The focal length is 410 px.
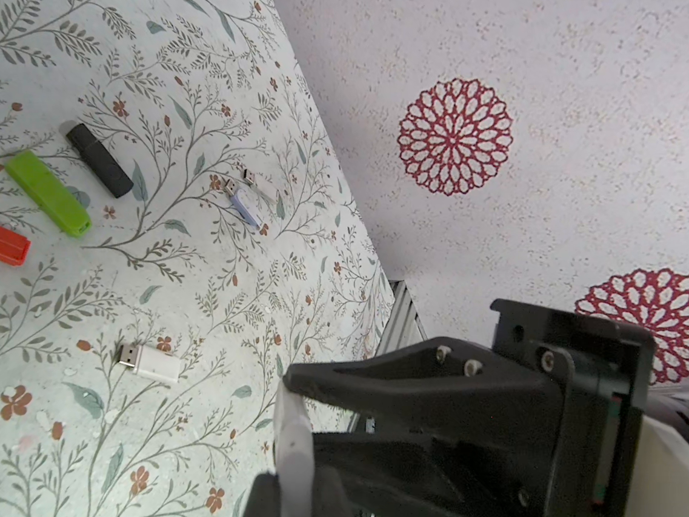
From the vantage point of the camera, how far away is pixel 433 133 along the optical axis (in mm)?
688

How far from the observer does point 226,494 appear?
1.035 feet

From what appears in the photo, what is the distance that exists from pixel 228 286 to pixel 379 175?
443 mm

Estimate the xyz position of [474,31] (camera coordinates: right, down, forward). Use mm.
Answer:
(183, -306, 609)

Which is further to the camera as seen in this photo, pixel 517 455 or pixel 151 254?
pixel 151 254

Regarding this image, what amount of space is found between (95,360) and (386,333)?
19.00 inches

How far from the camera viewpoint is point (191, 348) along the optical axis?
12.40 inches

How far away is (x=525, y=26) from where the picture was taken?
1.937 ft

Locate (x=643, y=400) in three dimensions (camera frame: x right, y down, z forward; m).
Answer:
(0.090, 0.041, 0.133)

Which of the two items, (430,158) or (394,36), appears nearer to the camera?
(394,36)

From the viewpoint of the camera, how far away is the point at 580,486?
4.95 inches

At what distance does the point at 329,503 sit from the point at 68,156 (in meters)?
0.283

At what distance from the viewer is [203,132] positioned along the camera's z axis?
0.387m

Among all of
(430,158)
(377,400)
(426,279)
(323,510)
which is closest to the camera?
(323,510)

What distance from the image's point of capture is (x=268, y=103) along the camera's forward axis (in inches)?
19.91

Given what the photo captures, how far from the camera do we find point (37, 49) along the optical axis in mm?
258

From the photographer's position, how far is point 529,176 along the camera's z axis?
67.4 centimetres

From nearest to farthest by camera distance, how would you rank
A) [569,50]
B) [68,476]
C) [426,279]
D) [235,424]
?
1. [68,476]
2. [235,424]
3. [569,50]
4. [426,279]

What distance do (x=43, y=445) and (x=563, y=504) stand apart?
25.1 centimetres

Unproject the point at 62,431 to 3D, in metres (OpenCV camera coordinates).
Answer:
(-0.165, 0.095, 0.223)

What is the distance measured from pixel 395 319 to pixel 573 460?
0.595 m

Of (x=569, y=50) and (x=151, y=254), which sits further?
(x=569, y=50)

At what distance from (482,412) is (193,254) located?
0.910 ft
